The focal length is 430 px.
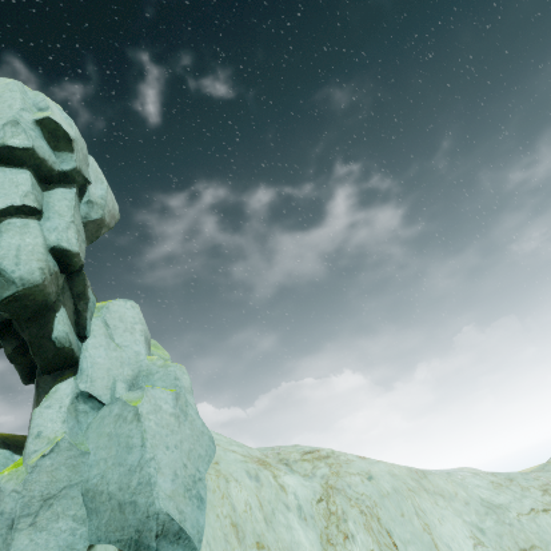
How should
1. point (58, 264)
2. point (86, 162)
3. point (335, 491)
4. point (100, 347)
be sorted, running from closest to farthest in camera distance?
point (335, 491), point (58, 264), point (100, 347), point (86, 162)

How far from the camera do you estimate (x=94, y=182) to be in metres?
20.7

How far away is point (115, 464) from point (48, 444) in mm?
2479

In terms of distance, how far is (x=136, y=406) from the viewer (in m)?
15.8

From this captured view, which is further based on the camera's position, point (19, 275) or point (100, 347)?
point (100, 347)

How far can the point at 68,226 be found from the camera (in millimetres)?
17658

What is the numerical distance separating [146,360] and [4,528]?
25.9ft

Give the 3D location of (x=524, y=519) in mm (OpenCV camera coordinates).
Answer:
(9796, 9594, 15063)

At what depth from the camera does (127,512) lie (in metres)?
14.2

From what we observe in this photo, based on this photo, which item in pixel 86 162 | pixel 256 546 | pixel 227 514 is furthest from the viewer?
pixel 86 162

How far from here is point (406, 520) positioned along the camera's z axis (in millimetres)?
14976

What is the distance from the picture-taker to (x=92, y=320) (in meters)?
19.1

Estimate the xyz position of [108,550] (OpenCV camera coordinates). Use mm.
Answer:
(-5836, 9658, 14068)

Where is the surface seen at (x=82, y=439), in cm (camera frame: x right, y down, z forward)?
(-731, 631, 1589)

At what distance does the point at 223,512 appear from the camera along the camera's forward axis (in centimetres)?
1503

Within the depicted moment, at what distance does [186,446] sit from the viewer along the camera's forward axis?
16145 mm

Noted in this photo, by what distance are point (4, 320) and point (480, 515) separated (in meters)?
20.3

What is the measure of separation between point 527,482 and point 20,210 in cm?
2346

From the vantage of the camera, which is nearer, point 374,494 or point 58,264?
point 374,494

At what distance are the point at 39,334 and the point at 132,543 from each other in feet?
27.6

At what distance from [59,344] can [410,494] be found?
1504cm

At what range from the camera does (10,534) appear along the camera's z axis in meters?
13.6

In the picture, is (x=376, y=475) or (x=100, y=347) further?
(x=100, y=347)
